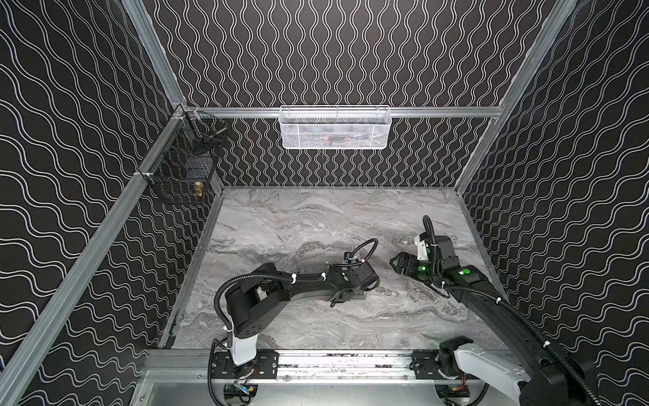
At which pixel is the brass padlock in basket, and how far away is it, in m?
(198, 186), 0.828 m
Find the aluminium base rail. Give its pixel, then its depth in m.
(161, 366), 0.770 m
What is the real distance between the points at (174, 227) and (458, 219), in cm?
115.2
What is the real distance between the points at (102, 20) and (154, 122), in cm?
25.9
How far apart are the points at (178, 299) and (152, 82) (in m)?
0.751
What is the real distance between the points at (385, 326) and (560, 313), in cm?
48.8
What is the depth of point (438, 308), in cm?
86.8
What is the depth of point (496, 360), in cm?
55.6
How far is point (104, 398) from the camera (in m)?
0.614
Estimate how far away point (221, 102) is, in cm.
94.3
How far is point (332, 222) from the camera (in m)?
1.095
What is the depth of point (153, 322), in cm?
80.3
